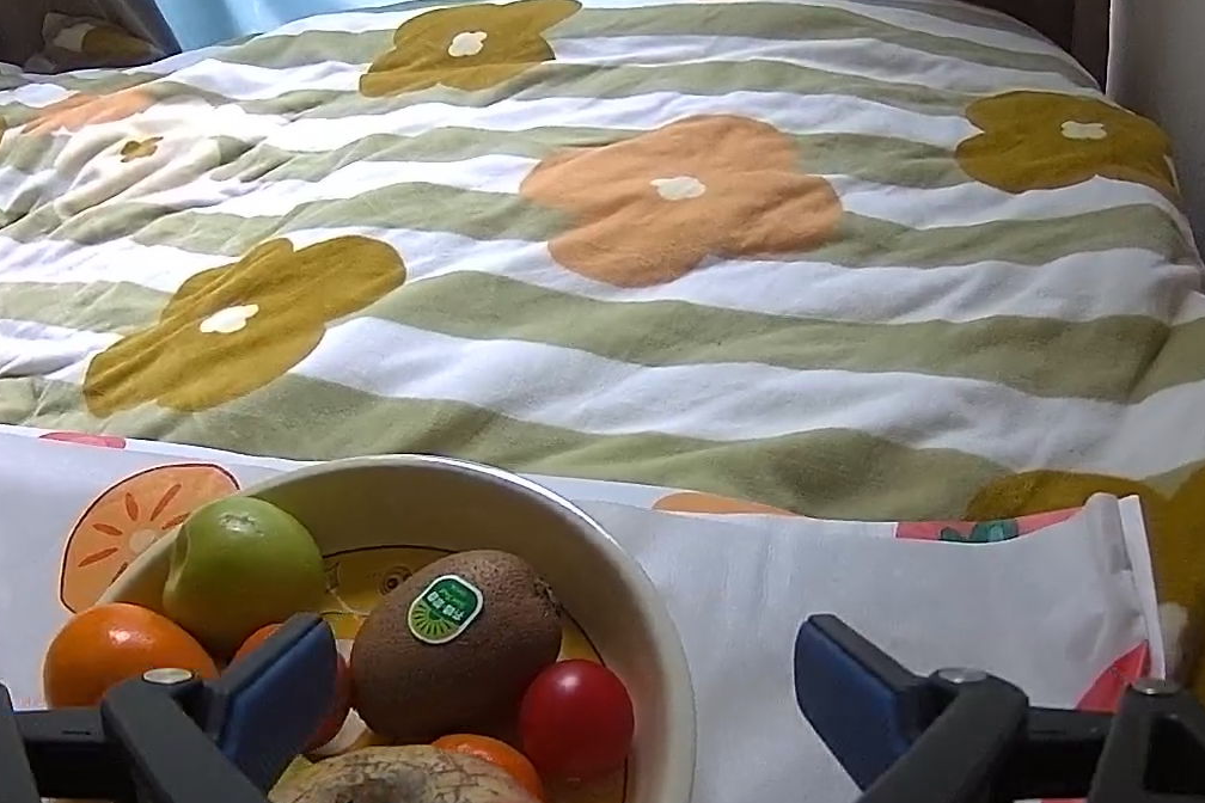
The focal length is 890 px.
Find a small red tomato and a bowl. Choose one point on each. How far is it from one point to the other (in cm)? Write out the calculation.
Small red tomato: pixel (576, 710), depth ≈ 22.7 cm
Bowl: pixel (423, 506), depth ≈ 29.3 cm
Difference in the image plane ≈ 6.9 cm
Depth difference = 29.3 - 22.7 = 6.6 cm
Total distance = √(difference in the image plane² + depth difference²) = √(6.9² + 6.6²) = 9.5 cm
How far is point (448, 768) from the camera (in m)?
0.172
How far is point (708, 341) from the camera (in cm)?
63.8
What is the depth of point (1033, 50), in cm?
92.7
